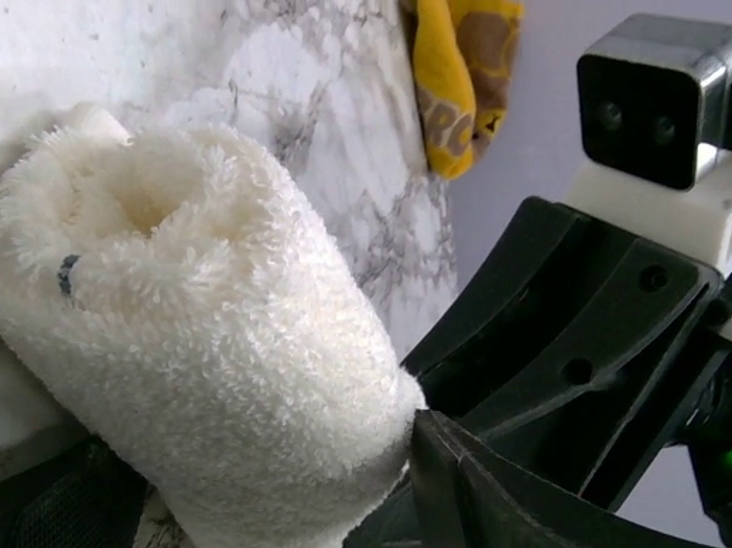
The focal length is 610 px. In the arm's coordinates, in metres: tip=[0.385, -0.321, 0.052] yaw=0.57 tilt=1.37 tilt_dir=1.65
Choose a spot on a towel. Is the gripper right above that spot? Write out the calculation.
Towel: pixel (171, 297)
Going straight down, the gripper lands at: (146, 425)
Offset right in the image ≈ -0.065 m (measured parallel to the ground, though from here the point appears right of the landing spot)
Offset up in the image ≈ 0.015 m
Image right, in the arm's axes = (cos(yaw), sin(yaw)) = (cos(0.57), sin(0.57)) = (0.842, 0.540)
Image up, in the arm's axes = (-sin(yaw), cos(yaw)) = (-0.540, 0.842)
Move = offset right · image right + offset up · image up = -0.065 · (0.842, 0.540) + 0.015 · (-0.540, 0.842) = (-0.063, -0.022) m
Target = tip + move = (0.385, -0.321) + (-0.063, -0.022) = (0.322, -0.343) m
Length of the move = √((-0.063)² + (-0.022)²) = 0.067 m
Lined up (within 0.02 m)? 0.067 ≥ 0.02, so no
